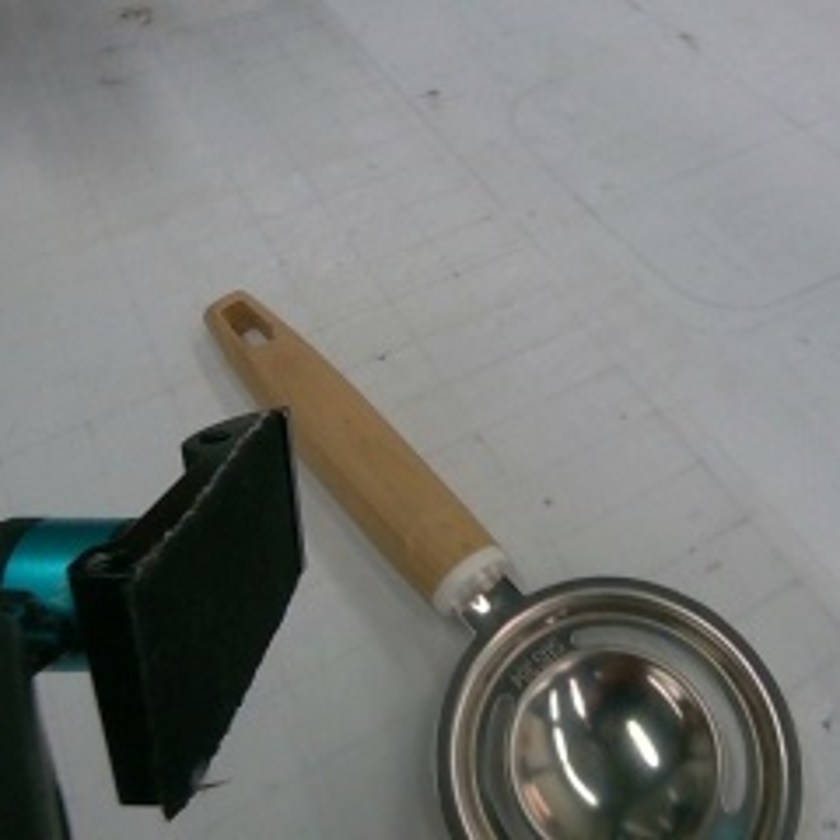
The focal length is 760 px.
From the image, the width of the handle seen at [418, 523] is estimated at 2.2 cm.
The distance between the lens and the handle seen at [418, 523] is 17.2 cm.
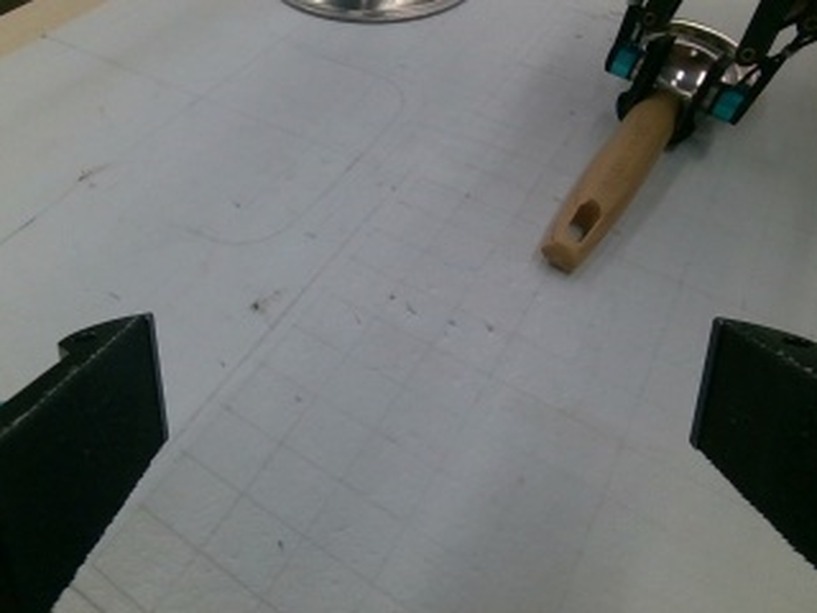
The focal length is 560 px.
The distance between the lens and the handle seen at [614, 174] is 23.8 cm.
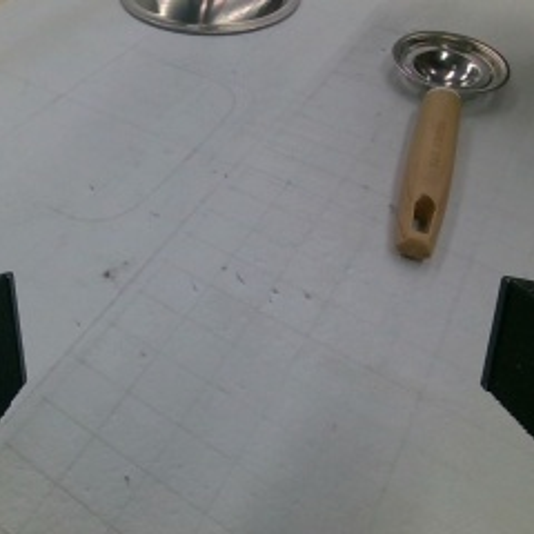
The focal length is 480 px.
The distance between the lens and the shiny metal bowl seen at [441, 58] is 32.2 cm.
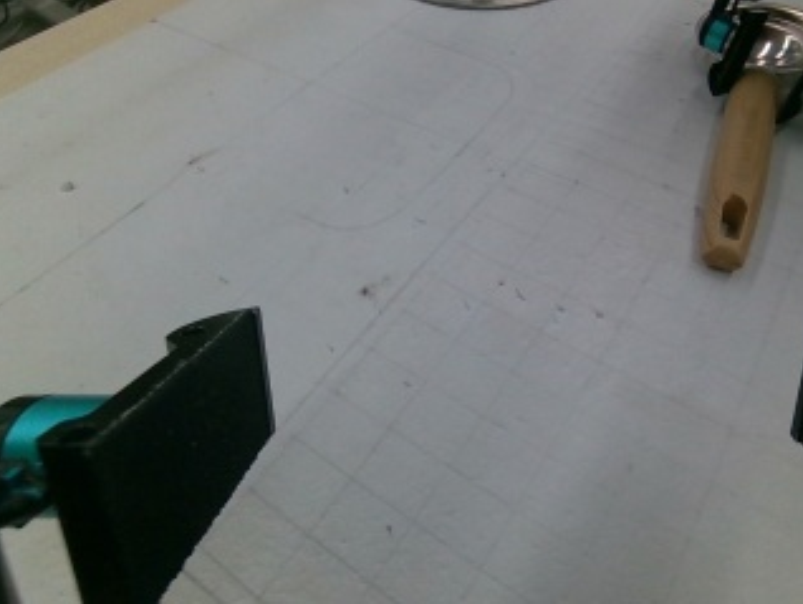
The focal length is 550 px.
The distance between the lens and the handle seen at [746, 135] is 24.3 cm.
